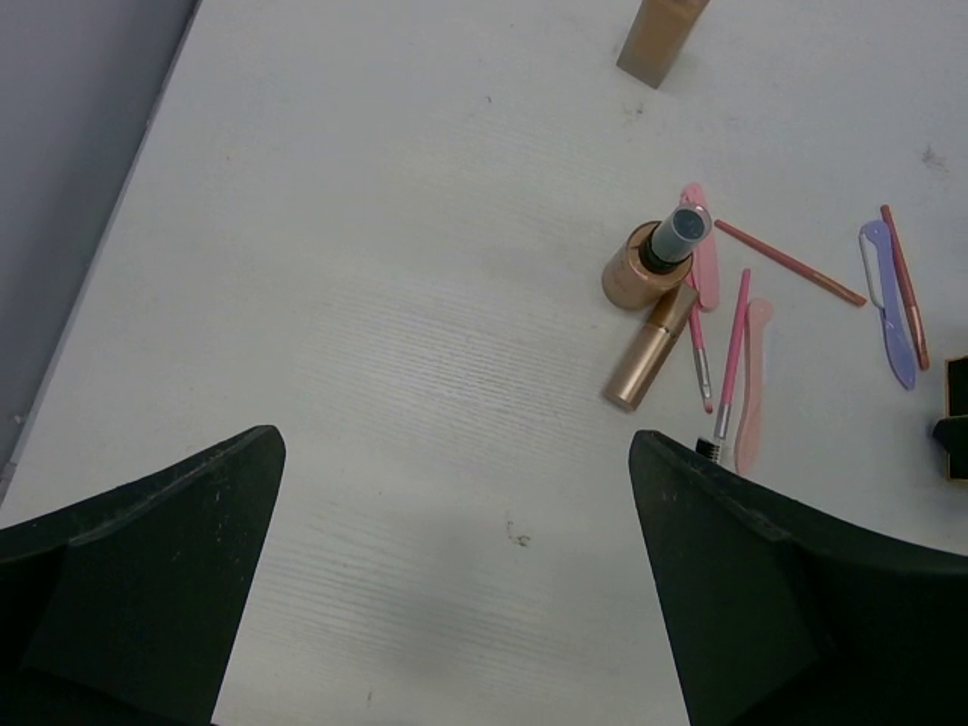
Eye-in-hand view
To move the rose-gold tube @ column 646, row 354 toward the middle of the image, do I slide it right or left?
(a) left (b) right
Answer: (a)
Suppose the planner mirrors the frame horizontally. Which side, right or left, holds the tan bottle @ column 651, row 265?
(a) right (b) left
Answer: (b)
